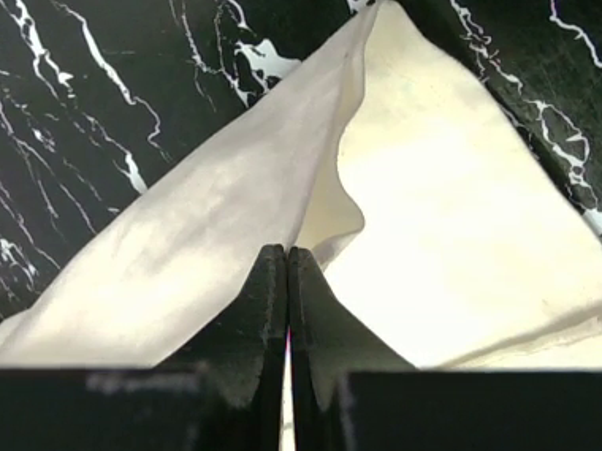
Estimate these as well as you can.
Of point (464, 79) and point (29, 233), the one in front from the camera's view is point (464, 79).
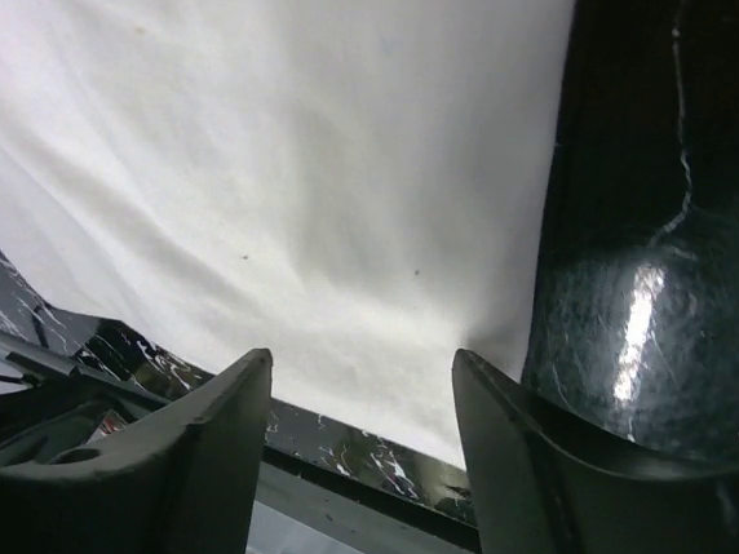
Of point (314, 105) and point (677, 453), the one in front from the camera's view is point (314, 105).
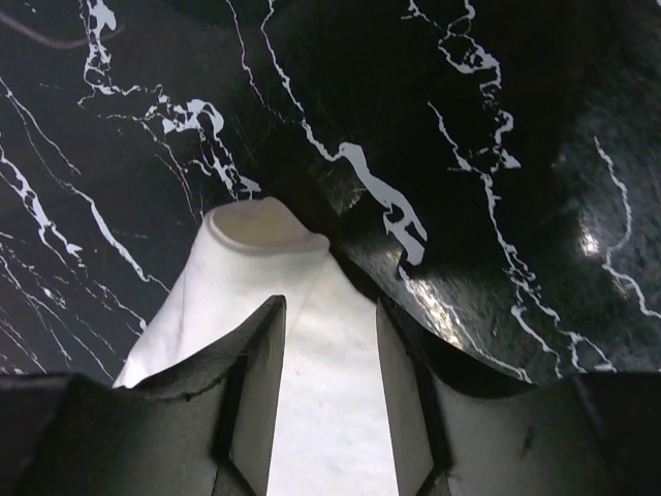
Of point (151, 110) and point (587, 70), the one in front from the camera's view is point (587, 70).
